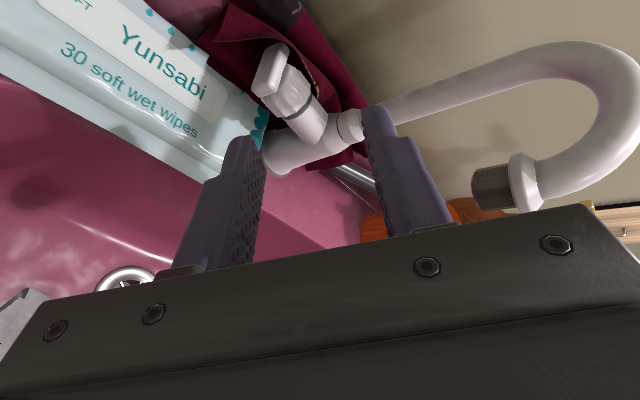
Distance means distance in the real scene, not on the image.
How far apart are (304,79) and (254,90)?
33 millimetres

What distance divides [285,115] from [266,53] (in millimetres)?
38

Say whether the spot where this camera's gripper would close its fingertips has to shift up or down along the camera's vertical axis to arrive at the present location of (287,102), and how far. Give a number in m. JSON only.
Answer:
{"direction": "up", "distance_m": 0.033}

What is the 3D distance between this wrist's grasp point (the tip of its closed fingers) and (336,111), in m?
0.12

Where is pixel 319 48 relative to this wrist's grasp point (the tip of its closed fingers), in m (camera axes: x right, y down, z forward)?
(0.004, -0.073, 0.077)

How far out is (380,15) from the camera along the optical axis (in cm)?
22.2

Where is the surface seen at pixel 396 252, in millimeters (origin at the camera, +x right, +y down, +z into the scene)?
(14, 9, 64)

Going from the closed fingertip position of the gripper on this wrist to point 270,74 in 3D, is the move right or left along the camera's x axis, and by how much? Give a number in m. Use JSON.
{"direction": "left", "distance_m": 0.024}

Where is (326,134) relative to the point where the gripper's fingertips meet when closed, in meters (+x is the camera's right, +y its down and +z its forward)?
(0.008, -0.019, 0.085)

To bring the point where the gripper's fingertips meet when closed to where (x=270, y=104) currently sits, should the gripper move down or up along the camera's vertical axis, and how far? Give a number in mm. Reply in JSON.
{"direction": "up", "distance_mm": 33}

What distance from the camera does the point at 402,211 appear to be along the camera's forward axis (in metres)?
0.09

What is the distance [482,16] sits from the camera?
0.21 metres

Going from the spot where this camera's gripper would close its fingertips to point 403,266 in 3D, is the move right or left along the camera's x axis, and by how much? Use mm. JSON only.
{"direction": "right", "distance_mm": 18}

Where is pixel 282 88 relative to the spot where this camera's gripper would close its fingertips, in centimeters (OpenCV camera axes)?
(-1.8, -4.0, 5.3)

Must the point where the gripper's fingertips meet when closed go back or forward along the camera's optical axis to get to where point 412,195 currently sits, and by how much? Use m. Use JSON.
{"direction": "back", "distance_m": 0.058}

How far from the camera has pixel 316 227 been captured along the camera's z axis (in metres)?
0.31

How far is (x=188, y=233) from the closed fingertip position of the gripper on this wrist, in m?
0.07

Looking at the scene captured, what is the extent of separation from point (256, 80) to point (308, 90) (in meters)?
0.03

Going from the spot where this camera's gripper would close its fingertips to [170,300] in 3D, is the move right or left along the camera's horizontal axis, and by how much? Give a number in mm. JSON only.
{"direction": "left", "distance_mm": 25}

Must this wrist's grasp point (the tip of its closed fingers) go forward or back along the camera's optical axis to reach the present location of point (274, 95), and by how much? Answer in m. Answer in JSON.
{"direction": "forward", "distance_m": 0.055}
